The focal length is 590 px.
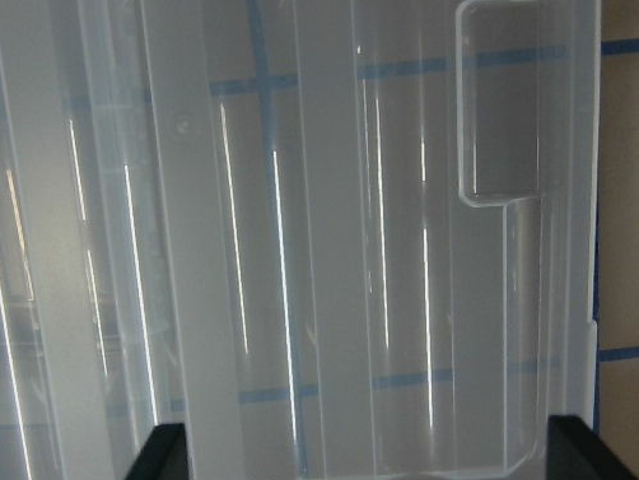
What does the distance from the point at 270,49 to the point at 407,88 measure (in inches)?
4.03

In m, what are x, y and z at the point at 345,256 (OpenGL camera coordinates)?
(0.020, -0.012, -0.450)

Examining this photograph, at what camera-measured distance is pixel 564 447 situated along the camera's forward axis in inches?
5.38

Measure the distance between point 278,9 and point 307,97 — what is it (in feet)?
0.209

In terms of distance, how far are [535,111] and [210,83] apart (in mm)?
237

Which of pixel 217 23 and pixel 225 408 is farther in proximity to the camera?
pixel 225 408

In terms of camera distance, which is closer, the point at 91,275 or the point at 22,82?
the point at 22,82

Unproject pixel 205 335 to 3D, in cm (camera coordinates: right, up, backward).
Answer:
(-8.7, -7.3, -45.5)

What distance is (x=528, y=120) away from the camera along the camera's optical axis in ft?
1.423

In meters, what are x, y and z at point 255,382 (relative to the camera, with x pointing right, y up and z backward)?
(-0.050, -0.111, -0.467)

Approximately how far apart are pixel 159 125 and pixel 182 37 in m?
0.063

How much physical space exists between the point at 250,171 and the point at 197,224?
55 millimetres

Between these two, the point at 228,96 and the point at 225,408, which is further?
the point at 225,408

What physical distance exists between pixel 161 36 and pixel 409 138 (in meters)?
0.190

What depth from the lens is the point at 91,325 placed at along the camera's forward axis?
1.460 ft

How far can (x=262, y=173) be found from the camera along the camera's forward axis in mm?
433

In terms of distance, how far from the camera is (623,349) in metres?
0.477

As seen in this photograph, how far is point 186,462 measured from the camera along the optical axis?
15.2 centimetres

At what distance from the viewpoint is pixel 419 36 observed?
0.418 meters

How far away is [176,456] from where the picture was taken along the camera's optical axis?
13.8 centimetres

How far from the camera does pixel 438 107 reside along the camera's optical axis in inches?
16.90
